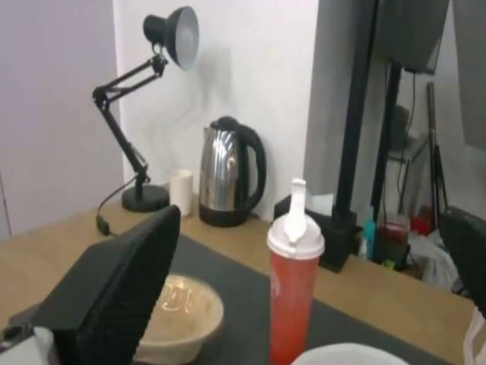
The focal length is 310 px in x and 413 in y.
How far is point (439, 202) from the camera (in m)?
2.63
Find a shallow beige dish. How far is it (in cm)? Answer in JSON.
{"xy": [188, 310], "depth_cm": 55.4}
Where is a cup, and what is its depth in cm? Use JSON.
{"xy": [296, 243], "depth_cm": 43.6}
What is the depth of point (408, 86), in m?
2.41
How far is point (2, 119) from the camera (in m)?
1.06
